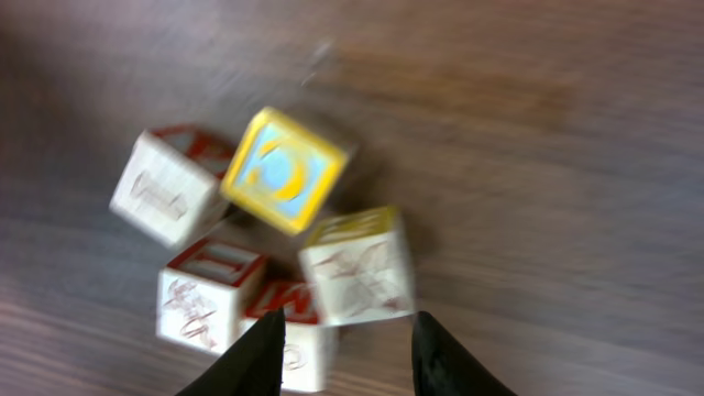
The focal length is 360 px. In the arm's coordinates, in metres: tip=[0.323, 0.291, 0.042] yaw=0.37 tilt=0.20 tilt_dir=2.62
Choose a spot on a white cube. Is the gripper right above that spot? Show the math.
White cube: at (211, 276)
Going straight down, the gripper lands at: (356, 289)
Offset right in the image ≈ -0.053 m
Offset up in the image ≈ -0.003 m
Image right, in the arm's axes = (cos(yaw), sin(yaw)) = (cos(0.37), sin(0.37)) = (0.932, 0.362)
Image up, in the arm's axes = (-sin(yaw), cos(yaw)) = (-0.362, 0.932)
Move = offset right × image right + offset up × image up = -0.053 × (0.932, 0.362) + (-0.003) × (-0.362, 0.932) = (-0.048, -0.022) m
New position = tip + move = (0.323, 0.291) + (-0.048, -0.022) = (0.275, 0.269) m
Distance to move = √((-0.048)² + (-0.022)²) = 0.053 m
Lined up (within 0.02 m)? 0.053 ≥ 0.02, so no
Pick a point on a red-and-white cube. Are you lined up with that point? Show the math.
Red-and-white cube: at (311, 337)
Going straight down, the gripper lands at: (356, 289)
Offset right in the image ≈ -0.016 m
Offset up in the image ≈ -0.021 m
Image right, in the arm's axes = (cos(yaw), sin(yaw)) = (cos(0.37), sin(0.37)) = (0.932, 0.362)
Image up, in the arm's axes = (-sin(yaw), cos(yaw)) = (-0.362, 0.932)
Move = offset right × image right + offset up × image up = -0.016 × (0.932, 0.362) + (-0.021) × (-0.362, 0.932) = (-0.007, -0.025) m
New position = tip + move = (0.323, 0.291) + (-0.007, -0.025) = (0.316, 0.266) m
Distance to move = √((-0.007)² + (-0.025)²) = 0.026 m
Lined up (within 0.02 m)? 0.026 ≥ 0.02, so no
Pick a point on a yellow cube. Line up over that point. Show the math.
Yellow cube: at (287, 166)
Going straight down, the gripper lands at: (356, 289)
Offset right in the image ≈ -0.021 m
Offset up in the image ≈ 0.039 m
Image right, in the arm's axes = (cos(yaw), sin(yaw)) = (cos(0.37), sin(0.37)) = (0.932, 0.362)
Image up, in the arm's axes = (-sin(yaw), cos(yaw)) = (-0.362, 0.932)
Move = offset right × image right + offset up × image up = -0.021 × (0.932, 0.362) + 0.039 × (-0.362, 0.932) = (-0.034, 0.029) m
New position = tip + move = (0.323, 0.291) + (-0.034, 0.029) = (0.289, 0.320) m
Distance to move = √((-0.034)² + 0.029²) = 0.045 m
Lined up before the move (within 0.02 m)? 0.045 ≥ 0.02, so no
